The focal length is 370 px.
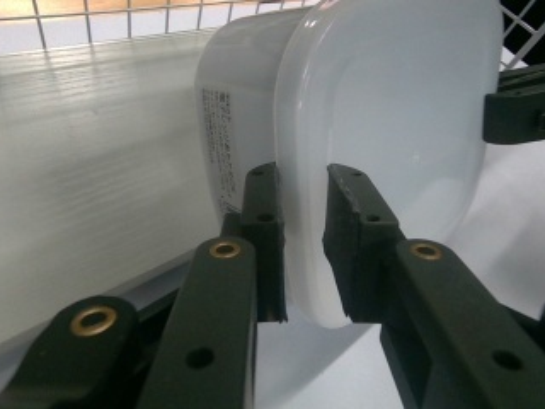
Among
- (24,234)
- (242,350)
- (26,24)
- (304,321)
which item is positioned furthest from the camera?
(26,24)

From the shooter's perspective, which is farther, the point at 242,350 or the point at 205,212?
the point at 205,212

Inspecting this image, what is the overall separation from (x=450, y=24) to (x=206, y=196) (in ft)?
0.421

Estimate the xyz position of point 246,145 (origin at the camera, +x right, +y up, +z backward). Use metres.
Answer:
(-0.009, 0.020, -0.128)

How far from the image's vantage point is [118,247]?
0.519 feet

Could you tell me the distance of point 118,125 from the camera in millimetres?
197

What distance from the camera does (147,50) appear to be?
241 millimetres

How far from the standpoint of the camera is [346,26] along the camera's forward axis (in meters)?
0.102

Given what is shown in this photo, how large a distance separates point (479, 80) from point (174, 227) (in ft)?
0.496

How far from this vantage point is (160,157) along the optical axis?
0.632 feet

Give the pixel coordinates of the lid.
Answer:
(394, 120)

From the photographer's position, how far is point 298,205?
0.363ft

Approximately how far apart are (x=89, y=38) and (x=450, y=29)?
0.211 m

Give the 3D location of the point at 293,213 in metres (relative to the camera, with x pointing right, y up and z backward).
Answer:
(0.006, -0.003, -0.113)

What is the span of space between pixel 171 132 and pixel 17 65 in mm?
92

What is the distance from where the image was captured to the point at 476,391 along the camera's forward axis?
0.148 ft

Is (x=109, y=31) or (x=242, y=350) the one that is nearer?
(x=242, y=350)

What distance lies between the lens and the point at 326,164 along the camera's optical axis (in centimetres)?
11.0
